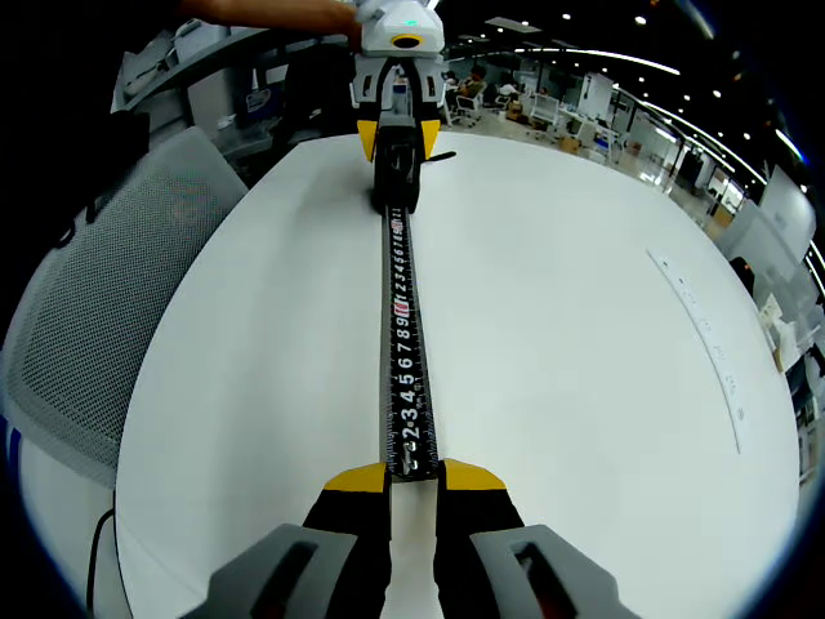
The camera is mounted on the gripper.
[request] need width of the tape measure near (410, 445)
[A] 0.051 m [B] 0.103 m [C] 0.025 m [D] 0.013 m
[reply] [C]
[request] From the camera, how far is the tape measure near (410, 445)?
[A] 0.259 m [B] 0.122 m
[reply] [B]
